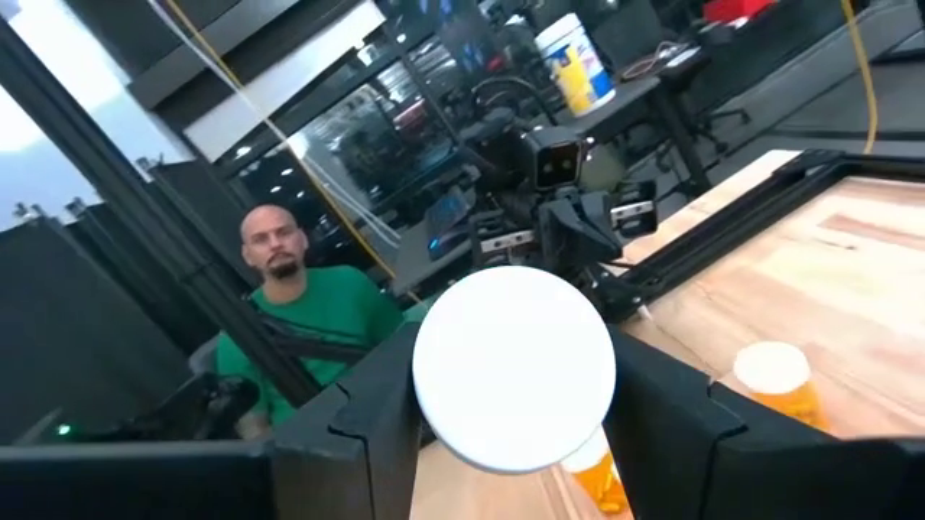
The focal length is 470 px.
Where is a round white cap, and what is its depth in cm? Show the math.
Pixel: (512, 366)
Endpoints: (460, 280), (565, 455)
Apparent size = sqrt((565 - 460)^2 + (455 - 280)^2) = 204 px
Physical size ≈ 3.5 cm
Distance from the camera = focal length * physical size / apparent size = 470 * 3.5 / 204 = 8.1 cm
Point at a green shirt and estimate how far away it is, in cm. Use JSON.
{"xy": [341, 305], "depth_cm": 139.8}
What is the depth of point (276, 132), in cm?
328.6
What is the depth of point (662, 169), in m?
3.102
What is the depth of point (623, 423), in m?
0.087
